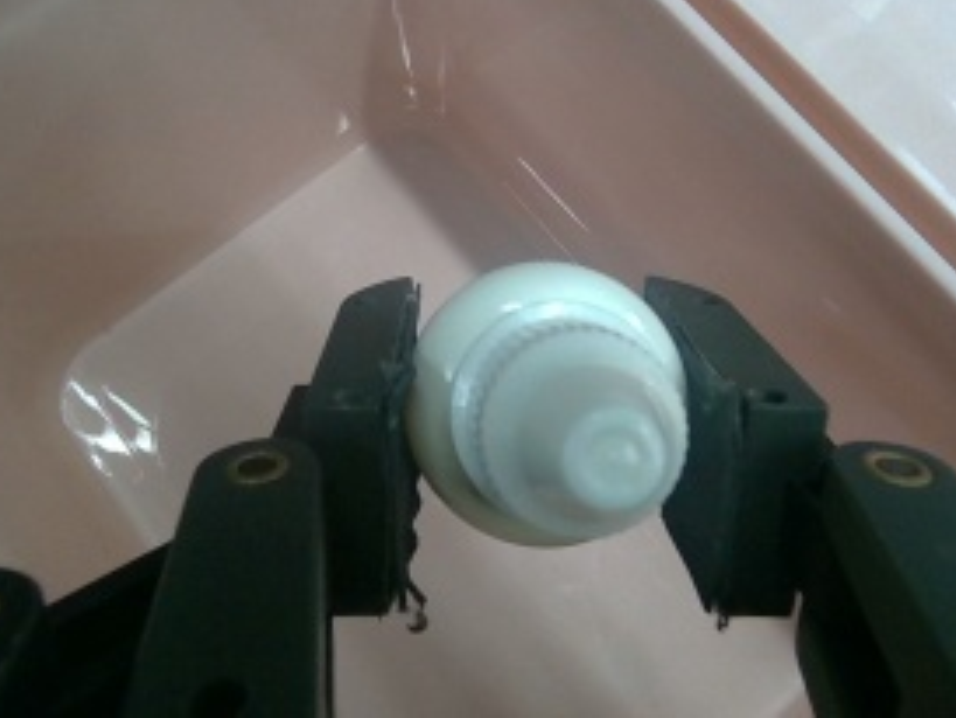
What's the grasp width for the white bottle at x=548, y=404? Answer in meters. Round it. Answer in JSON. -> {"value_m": 0.03}
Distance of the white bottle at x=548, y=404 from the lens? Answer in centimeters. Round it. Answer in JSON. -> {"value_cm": 8}
